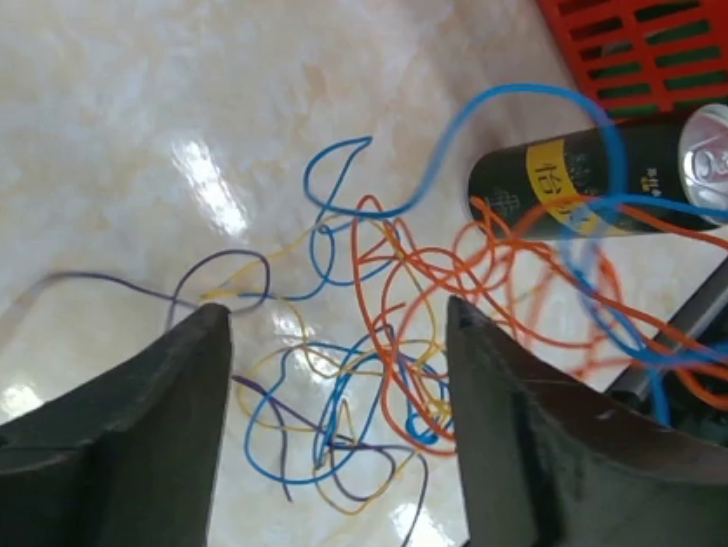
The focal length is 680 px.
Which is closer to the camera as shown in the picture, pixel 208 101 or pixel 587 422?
pixel 587 422

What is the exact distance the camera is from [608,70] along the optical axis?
0.429 meters

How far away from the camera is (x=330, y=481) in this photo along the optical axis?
1.216 ft

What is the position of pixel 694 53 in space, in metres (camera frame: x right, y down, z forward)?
(0.183, -0.122, 0.376)

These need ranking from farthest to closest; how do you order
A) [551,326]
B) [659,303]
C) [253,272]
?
[659,303]
[551,326]
[253,272]

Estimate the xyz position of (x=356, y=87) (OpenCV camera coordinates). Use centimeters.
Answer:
(-0.5, -10.3, 37.3)

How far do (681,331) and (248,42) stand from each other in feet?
1.251

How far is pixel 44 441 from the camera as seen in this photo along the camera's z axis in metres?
0.074

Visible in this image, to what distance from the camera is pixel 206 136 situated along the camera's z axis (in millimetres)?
329

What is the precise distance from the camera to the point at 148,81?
0.313 m

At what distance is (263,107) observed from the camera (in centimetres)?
34.4

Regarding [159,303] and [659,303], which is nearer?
[159,303]

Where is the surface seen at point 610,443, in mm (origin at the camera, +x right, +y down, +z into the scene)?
(26, 18, 76)

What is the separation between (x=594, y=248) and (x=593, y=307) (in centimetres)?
4.0

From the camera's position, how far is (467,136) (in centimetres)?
41.4

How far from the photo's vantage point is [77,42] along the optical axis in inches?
11.65

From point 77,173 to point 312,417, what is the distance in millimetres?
171

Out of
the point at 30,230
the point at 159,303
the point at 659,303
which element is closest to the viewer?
the point at 30,230

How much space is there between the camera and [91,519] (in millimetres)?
70

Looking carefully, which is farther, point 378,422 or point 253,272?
point 378,422

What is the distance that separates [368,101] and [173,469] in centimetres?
30.3

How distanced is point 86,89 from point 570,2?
293 mm

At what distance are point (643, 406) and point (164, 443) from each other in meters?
0.460
